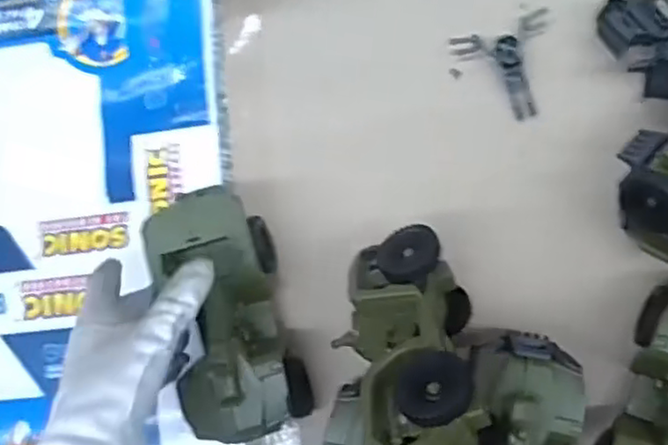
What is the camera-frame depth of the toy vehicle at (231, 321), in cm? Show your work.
Edges: (191, 192), (257, 439)
Physical size across the line of sight ≈ 18.9 cm
Size in the image = √((257 - 191)² + (439 - 192)²) = 256 px
Focal length ≈ 690 px
Depth = focal length × physical size / size in the image = 690 × 18.9 / 256 = 50.9 cm
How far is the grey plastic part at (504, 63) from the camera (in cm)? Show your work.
Edges: (523, 13), (522, 121)
Physical size across the line of sight ≈ 8.2 cm
Size in the image = √((523 - 522)² + (121 - 13)²) = 108 px
Depth = focal length × physical size / size in the image = 690 × 8.2 / 108 = 52.4 cm
